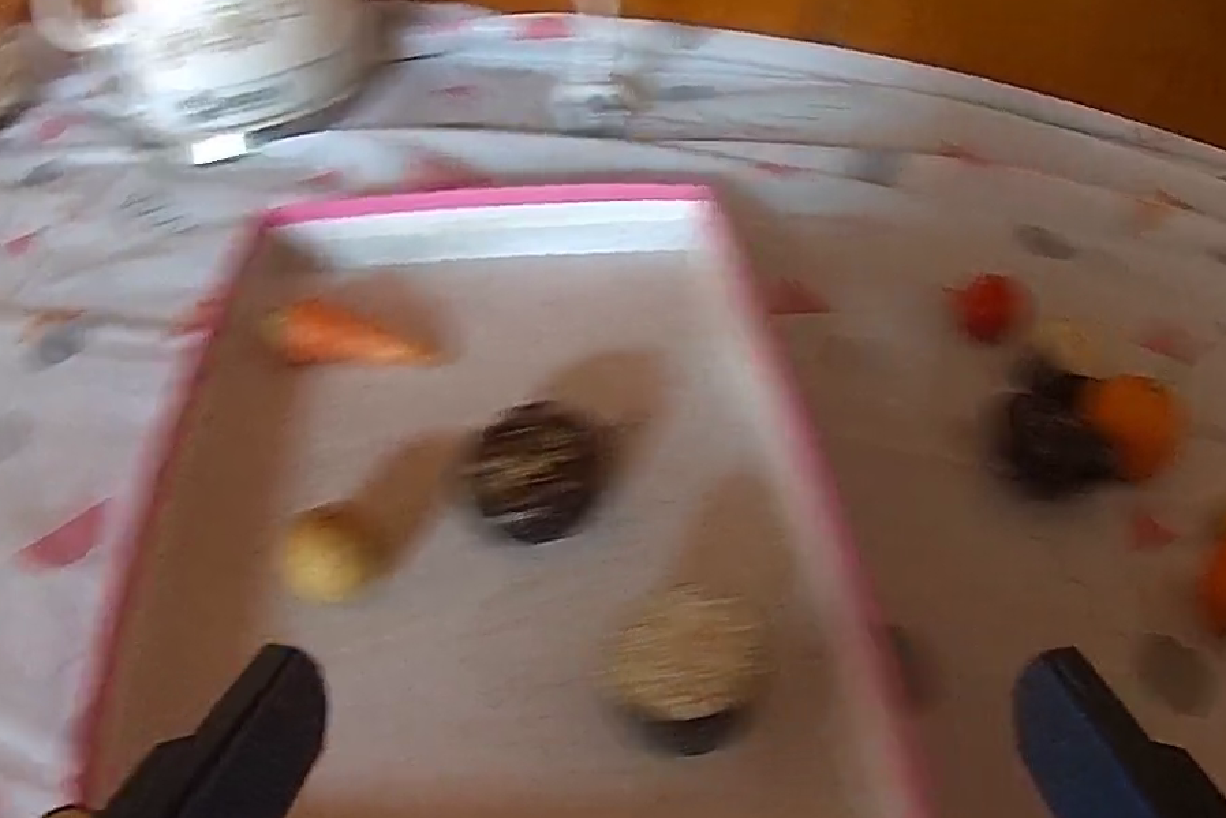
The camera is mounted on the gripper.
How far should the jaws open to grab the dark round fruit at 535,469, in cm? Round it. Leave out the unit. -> 4
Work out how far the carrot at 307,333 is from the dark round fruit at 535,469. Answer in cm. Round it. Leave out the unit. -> 11
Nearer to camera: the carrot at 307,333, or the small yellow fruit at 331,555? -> small yellow fruit
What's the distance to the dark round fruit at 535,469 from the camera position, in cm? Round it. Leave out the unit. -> 23
